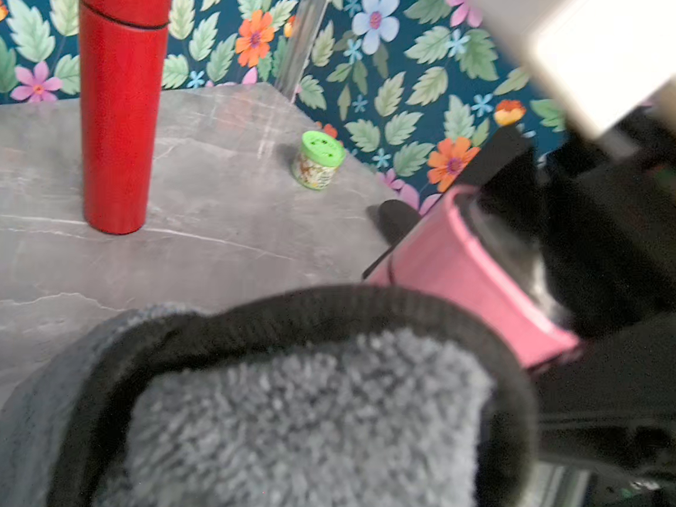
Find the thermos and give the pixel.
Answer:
[462, 270]

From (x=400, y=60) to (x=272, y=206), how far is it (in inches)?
14.36

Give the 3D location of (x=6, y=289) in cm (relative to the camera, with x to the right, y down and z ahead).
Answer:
(-28.3, 2.8, 29.4)

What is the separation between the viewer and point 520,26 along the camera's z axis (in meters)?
0.07

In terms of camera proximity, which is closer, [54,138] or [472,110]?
[54,138]

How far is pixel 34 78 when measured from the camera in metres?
0.48

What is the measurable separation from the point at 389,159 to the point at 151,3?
555mm

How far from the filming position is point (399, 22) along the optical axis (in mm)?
715

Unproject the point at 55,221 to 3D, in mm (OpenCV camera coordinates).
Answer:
(-287, -31, 364)

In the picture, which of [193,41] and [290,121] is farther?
[290,121]

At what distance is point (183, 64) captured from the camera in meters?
0.64

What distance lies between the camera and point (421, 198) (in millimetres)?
770

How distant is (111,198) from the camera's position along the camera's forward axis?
1.162 feet

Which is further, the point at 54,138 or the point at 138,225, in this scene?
the point at 54,138

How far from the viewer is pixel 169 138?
54.3cm

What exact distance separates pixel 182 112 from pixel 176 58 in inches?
3.55

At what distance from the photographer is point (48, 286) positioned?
12.33 inches

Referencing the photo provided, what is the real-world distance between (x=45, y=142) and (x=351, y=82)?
1.759 ft
